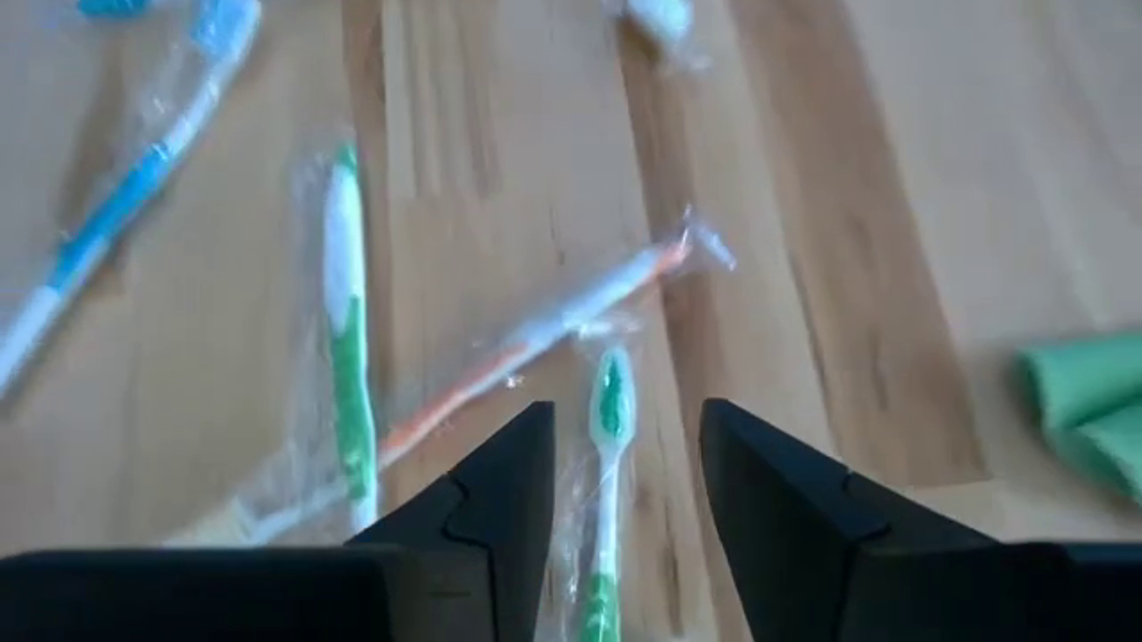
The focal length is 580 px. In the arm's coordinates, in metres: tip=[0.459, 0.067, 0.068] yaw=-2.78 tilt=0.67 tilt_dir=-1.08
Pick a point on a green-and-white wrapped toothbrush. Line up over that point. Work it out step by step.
Green-and-white wrapped toothbrush: at (607, 471)
Where the gripper would land: (640, 450)
Error right in the image ≈ -0.010 m
Error up in the image ≈ -0.006 m
Image right, in the arm's axes = (cos(yaw), sin(yaw)) = (cos(-2.78), sin(-2.78)) = (-0.935, -0.354)
Image up, in the arm's axes = (-sin(yaw), cos(yaw)) = (0.354, -0.935)
Move = error right × image right + error up × image up = -0.010 × (-0.935, -0.354) + (-0.006) × (0.354, -0.935) = (0.007, 0.009) m
Target = tip + move = (0.459, 0.067) + (0.007, 0.009) = (0.466, 0.076) m
Length of the move = √(0.007² + 0.009²) = 0.011 m
Lined up before the move (within 0.02 m)? 0.011 < 0.02, so yes
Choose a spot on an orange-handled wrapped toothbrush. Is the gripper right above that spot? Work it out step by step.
Orange-handled wrapped toothbrush: at (537, 339)
Where the gripper would land: (640, 450)
Error right in the image ≈ -0.030 m
Error up in the image ≈ 0.033 m
Image right, in the arm's axes = (cos(yaw), sin(yaw)) = (cos(-2.78), sin(-2.78)) = (-0.935, -0.354)
Image up, in the arm's axes = (-sin(yaw), cos(yaw)) = (0.354, -0.935)
Move = error right × image right + error up × image up = -0.030 × (-0.935, -0.354) + 0.033 × (0.354, -0.935) = (0.040, -0.020) m
Target = tip + move = (0.459, 0.067) + (0.040, -0.020) = (0.499, 0.047) m
Length of the move = √(0.040² + (-0.020)²) = 0.045 m
Lined up (within 0.02 m)? 0.045 ≥ 0.02, so no
